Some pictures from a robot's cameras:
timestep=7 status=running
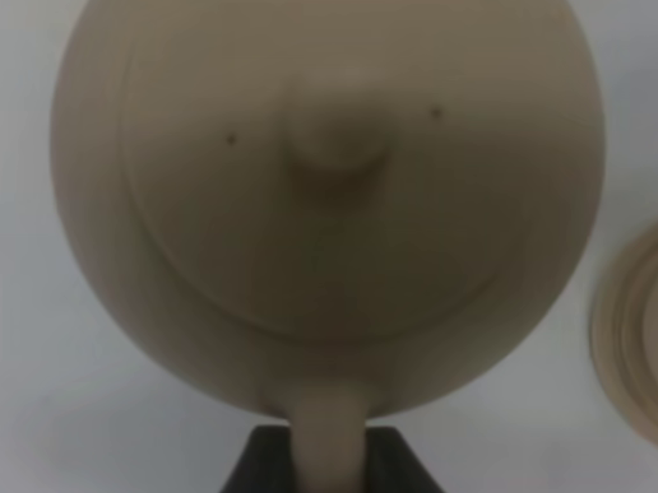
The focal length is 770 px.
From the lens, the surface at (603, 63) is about 0.23 metres away.
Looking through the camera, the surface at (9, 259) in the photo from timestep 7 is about 0.25 metres away.
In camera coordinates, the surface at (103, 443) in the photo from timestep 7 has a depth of 0.25 metres.
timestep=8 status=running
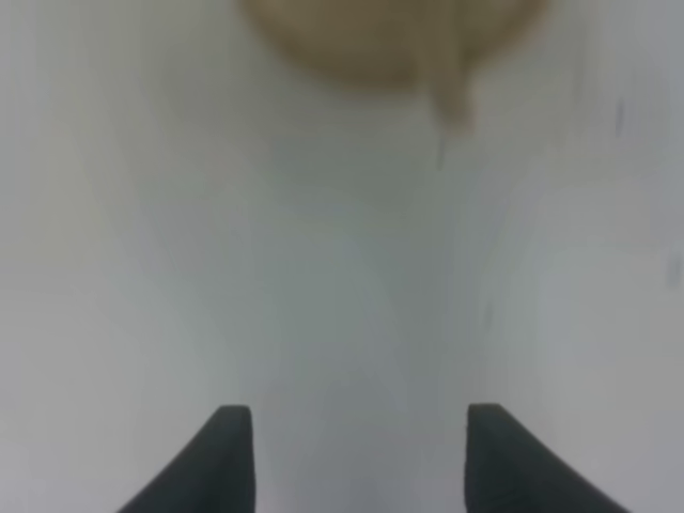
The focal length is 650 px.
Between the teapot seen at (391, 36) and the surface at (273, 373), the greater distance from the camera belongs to the surface at (273, 373).
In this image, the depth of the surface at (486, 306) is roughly 0.23 metres.
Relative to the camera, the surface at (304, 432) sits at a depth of 0.26 metres.
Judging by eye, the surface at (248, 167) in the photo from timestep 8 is 0.23 metres from the camera.
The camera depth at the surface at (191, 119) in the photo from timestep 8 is 0.23 metres.
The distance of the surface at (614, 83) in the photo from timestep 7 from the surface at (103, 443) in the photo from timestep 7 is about 0.19 metres.
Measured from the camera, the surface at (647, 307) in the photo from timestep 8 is 0.22 metres away.
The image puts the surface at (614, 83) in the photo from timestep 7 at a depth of 0.23 metres.
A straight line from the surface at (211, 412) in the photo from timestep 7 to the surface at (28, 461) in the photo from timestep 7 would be 0.07 metres long.
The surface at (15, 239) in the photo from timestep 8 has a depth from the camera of 0.27 metres.
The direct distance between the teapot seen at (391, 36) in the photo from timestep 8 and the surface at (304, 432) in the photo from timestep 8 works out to 0.16 metres.
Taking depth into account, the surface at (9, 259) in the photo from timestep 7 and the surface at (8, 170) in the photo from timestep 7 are 0.03 metres apart.
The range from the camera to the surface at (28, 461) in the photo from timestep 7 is 0.25 metres.
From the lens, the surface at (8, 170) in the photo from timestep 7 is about 0.25 metres away.
